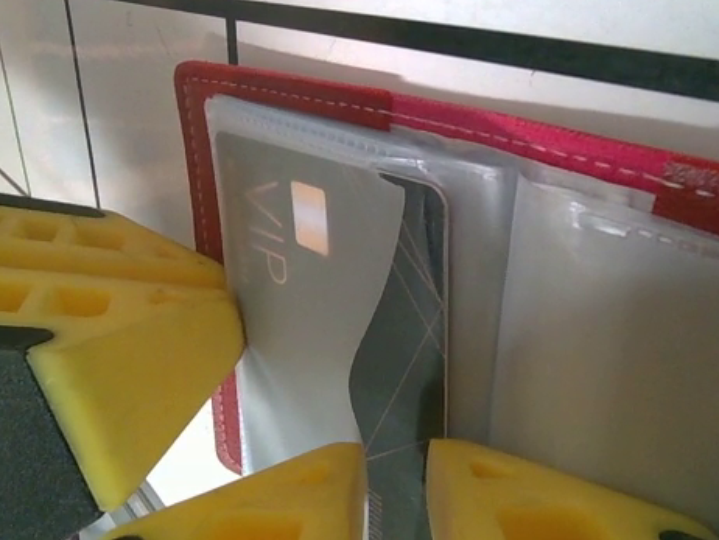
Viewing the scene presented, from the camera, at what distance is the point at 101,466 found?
105mm

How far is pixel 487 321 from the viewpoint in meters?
0.083

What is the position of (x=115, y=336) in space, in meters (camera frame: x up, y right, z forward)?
(-0.011, -0.040, 0.102)

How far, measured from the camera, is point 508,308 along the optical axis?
0.080m

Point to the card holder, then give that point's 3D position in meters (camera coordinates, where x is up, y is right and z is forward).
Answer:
[557,145], at (0.014, 0.023, 0.070)

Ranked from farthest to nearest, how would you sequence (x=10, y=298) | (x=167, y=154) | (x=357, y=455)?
(x=167, y=154) > (x=10, y=298) > (x=357, y=455)

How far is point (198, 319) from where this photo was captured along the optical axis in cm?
11.7

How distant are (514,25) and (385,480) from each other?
0.251 feet

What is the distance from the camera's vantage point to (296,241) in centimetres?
10.8

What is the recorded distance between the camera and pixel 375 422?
105 millimetres

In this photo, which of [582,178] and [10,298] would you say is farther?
[10,298]

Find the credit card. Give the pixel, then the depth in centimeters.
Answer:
[410, 332], 9.2 centimeters

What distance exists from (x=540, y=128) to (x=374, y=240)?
0.102 ft

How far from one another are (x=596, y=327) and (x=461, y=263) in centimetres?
1.9

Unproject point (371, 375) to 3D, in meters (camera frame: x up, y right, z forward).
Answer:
(-0.017, 0.002, 0.102)

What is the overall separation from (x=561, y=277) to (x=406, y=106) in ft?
0.109

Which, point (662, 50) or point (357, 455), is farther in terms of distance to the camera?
point (357, 455)

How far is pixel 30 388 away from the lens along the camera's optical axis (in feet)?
0.313

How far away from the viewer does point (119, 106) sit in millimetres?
179
